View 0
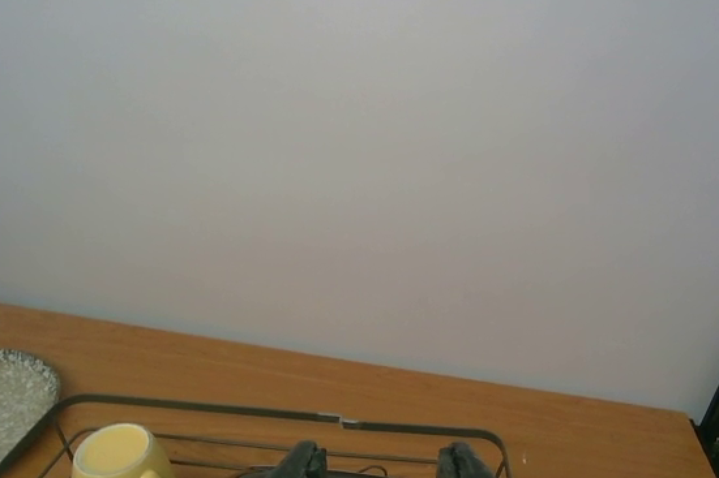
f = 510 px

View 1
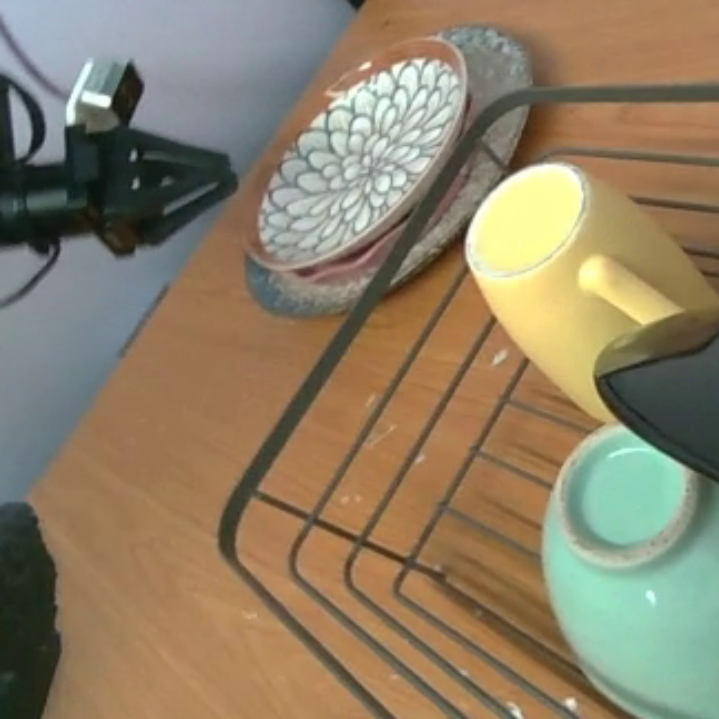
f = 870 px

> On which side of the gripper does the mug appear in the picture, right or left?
Right.
